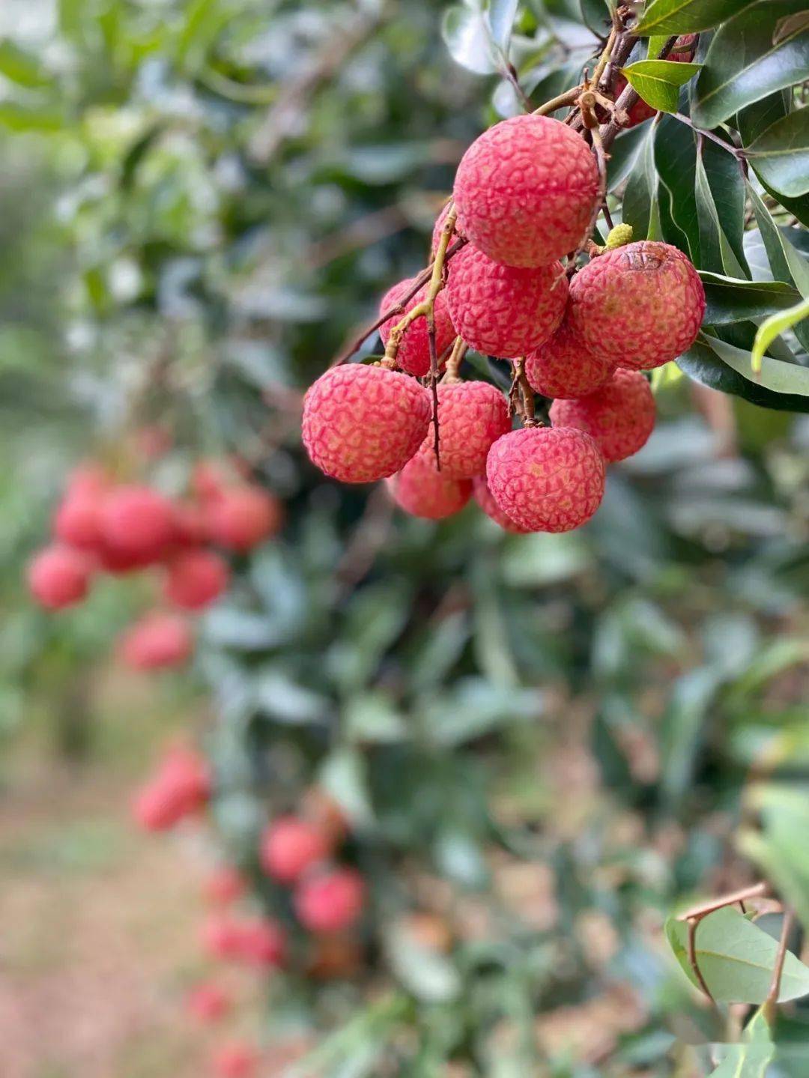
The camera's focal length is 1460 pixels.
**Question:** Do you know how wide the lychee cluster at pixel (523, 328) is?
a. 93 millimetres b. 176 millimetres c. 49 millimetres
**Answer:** a

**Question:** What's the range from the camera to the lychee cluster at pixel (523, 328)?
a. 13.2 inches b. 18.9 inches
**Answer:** a

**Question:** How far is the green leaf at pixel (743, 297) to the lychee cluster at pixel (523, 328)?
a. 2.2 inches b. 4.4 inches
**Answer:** a

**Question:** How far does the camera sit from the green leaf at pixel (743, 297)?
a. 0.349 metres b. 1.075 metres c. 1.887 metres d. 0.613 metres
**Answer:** a

